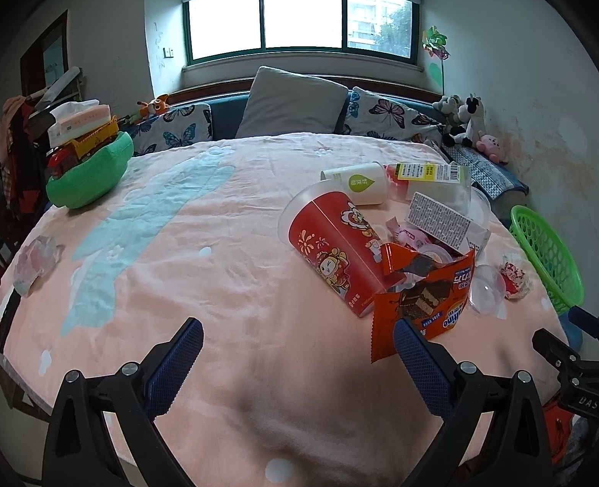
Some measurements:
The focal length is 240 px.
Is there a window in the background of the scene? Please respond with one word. Yes
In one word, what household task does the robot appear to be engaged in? Cleaning
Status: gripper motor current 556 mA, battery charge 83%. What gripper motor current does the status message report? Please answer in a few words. 556 mA
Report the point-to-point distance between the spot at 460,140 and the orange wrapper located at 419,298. approx 138.9 centimetres
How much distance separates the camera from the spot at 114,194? About 42.0 centimetres from the camera.
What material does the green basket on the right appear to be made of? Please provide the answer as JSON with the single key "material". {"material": "plastic"}
